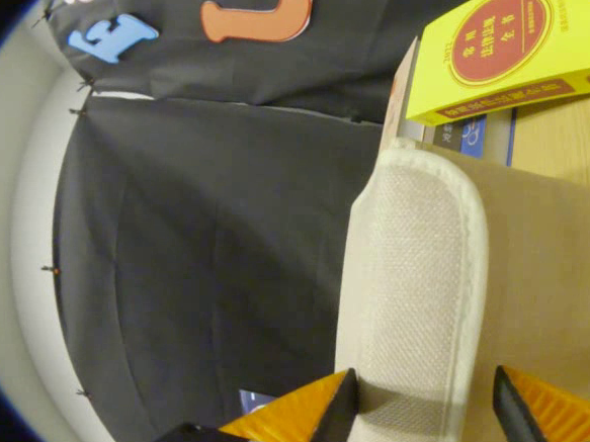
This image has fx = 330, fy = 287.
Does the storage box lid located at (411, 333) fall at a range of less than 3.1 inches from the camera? no
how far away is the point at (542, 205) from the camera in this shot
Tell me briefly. Close to 5.0 inches.
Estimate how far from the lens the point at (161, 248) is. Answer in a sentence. It's about 43.8 inches away.
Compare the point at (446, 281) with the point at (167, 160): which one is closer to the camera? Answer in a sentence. That's the point at (446, 281).
